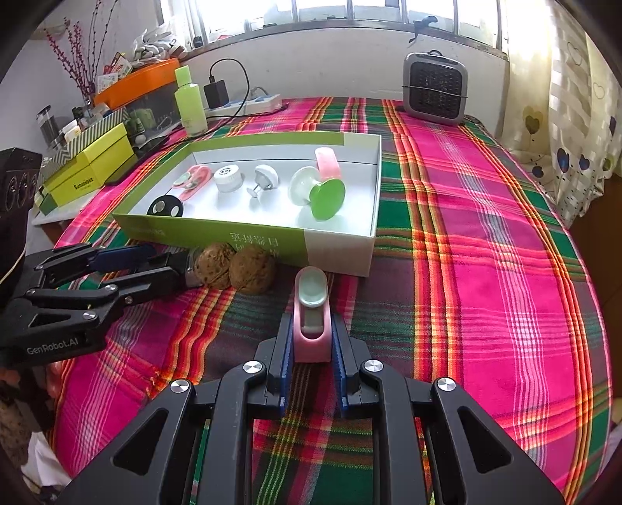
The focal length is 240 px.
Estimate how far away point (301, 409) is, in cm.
10.1
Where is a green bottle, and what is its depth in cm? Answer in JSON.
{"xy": [189, 93], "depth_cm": 32.8}
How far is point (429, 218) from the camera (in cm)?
17.5
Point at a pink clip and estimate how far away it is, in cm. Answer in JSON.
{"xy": [311, 348], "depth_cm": 10.8}
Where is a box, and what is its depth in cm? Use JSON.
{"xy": [338, 244], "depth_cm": 12.9}
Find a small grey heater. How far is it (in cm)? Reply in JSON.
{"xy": [435, 79], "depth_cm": 27.5}
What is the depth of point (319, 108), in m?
0.41
